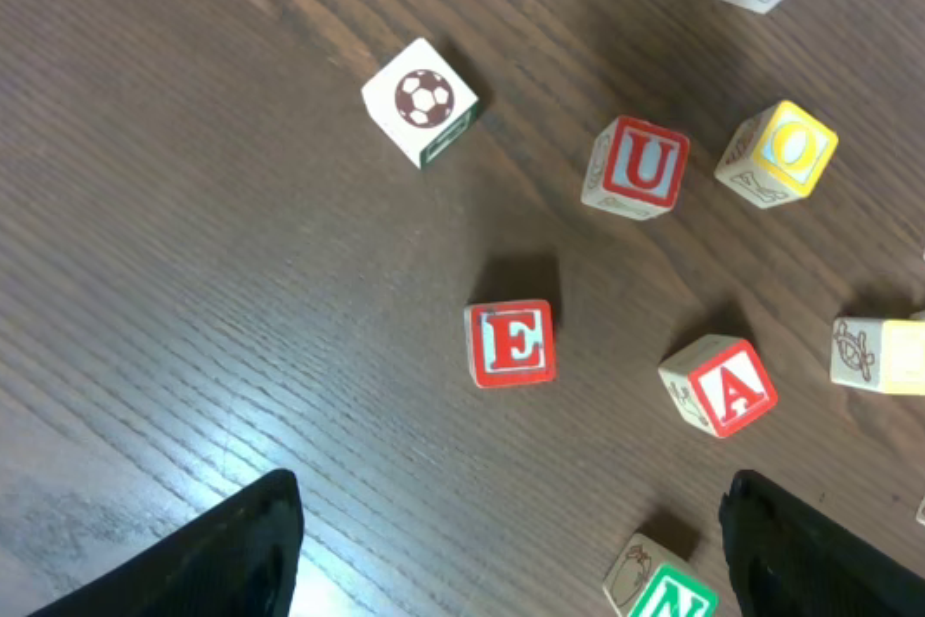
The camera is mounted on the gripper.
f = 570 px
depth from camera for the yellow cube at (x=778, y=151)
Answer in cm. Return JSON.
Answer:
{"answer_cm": 22.2}
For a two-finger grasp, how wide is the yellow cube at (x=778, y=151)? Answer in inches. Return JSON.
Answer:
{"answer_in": 1.5}
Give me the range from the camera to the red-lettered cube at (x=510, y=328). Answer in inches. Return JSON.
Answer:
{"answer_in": 8.1}
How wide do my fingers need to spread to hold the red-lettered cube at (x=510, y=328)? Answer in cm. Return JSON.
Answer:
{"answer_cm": 3.1}
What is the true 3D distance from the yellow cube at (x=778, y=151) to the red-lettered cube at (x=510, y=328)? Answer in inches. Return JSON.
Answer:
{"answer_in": 5.0}
